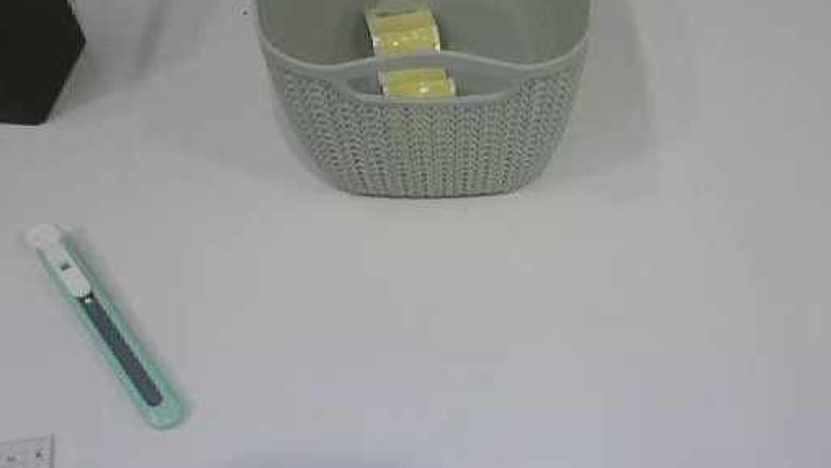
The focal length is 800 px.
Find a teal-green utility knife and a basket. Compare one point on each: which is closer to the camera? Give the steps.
Teal-green utility knife: pixel (139, 373), depth ≈ 34.7 cm
Basket: pixel (514, 41), depth ≈ 49.5 cm
Compare the depths: 34.7 < 49.5
Answer: teal-green utility knife
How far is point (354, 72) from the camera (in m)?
0.331
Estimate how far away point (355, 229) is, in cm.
40.7
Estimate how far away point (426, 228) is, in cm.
41.0
